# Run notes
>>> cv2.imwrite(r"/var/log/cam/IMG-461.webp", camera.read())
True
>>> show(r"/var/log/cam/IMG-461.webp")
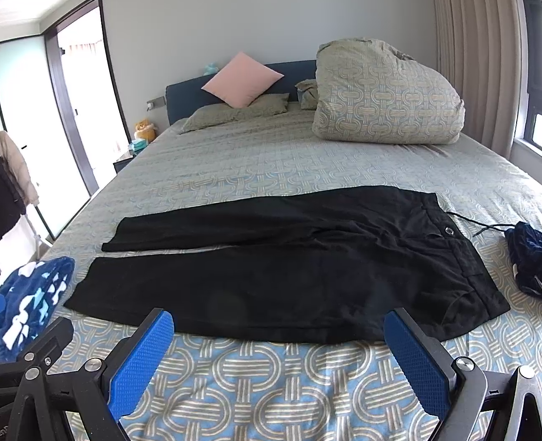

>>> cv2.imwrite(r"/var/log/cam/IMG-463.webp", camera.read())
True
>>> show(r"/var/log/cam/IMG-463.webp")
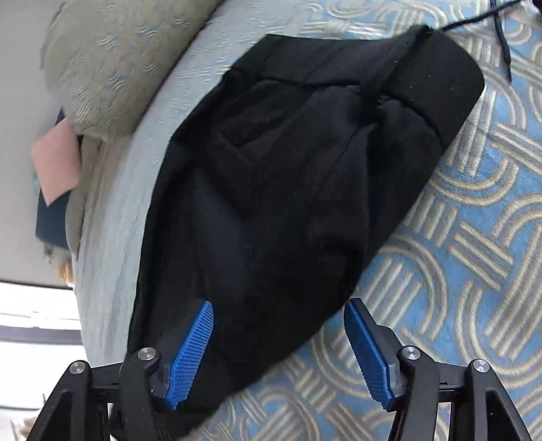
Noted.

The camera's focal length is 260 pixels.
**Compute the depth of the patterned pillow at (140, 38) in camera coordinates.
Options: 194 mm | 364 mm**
364 mm

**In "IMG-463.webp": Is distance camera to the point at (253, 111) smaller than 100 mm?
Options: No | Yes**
No

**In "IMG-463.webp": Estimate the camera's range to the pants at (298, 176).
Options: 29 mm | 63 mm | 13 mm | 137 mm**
137 mm

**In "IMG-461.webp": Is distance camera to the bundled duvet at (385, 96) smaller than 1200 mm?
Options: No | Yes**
Yes

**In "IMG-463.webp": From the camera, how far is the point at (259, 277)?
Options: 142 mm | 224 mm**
142 mm

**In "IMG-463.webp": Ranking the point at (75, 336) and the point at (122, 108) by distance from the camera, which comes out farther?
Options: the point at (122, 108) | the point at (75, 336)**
the point at (75, 336)

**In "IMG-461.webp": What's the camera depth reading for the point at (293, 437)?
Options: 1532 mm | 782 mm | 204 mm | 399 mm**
204 mm

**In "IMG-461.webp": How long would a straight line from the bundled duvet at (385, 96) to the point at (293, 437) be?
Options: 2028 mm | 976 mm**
976 mm

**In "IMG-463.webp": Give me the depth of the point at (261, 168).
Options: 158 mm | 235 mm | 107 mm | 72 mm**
158 mm

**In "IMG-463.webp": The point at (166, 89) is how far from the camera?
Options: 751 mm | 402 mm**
402 mm

